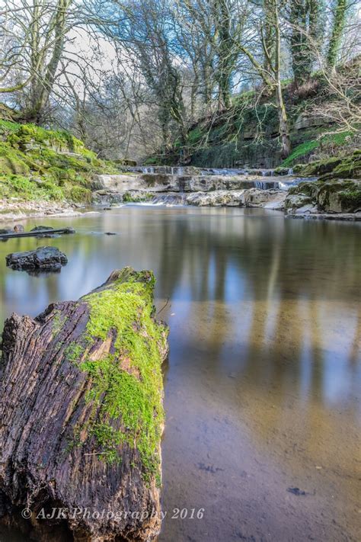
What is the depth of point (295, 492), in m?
1.056
